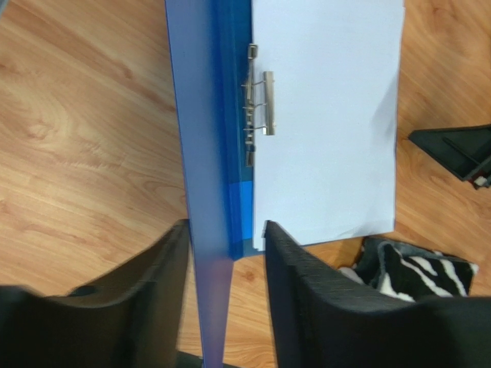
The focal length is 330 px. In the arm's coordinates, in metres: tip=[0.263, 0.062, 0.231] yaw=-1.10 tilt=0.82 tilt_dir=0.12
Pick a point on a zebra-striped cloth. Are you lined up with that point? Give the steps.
Zebra-striped cloth: pixel (411, 272)
Where the gripper would land, going straight down: (156, 181)
Offset right in the image ≈ 0.326 m
Offset up in the image ≈ -0.126 m
Image right, in the arm's axes = (cos(yaw), sin(yaw)) = (cos(-1.10), sin(-1.10)) = (0.454, -0.891)
Image up, in the arm's axes = (-sin(yaw), cos(yaw)) = (0.891, 0.454)
Move = offset right × image right + offset up × image up = 0.326 × (0.454, -0.891) + (-0.126) × (0.891, 0.454) = (0.036, -0.348) m
Goal = tip + move = (0.263, 0.062) + (0.036, -0.348) = (0.299, -0.286) m
Distance to move = √(0.036² + (-0.348)²) = 0.350 m
Lined up (within 0.02 m)? 0.350 ≥ 0.02, so no
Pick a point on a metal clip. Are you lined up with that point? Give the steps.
Metal clip: pixel (250, 85)
Where the gripper would land, going straight down: (156, 181)
Offset right in the image ≈ 0.104 m
Offset up in the image ≈ 0.107 m
Image right, in the arm's axes = (cos(yaw), sin(yaw)) = (cos(-1.10), sin(-1.10)) = (0.454, -0.891)
Image up, in the arm's axes = (-sin(yaw), cos(yaw)) = (0.891, 0.454)
Move = offset right × image right + offset up × image up = 0.104 × (0.454, -0.891) + 0.107 × (0.891, 0.454) = (0.143, -0.044) m
Goal = tip + move = (0.263, 0.062) + (0.143, -0.044) = (0.406, 0.018) m
Distance to move = √(0.143² + (-0.044)²) = 0.150 m
Lined up (within 0.02 m)? 0.150 ≥ 0.02, so no
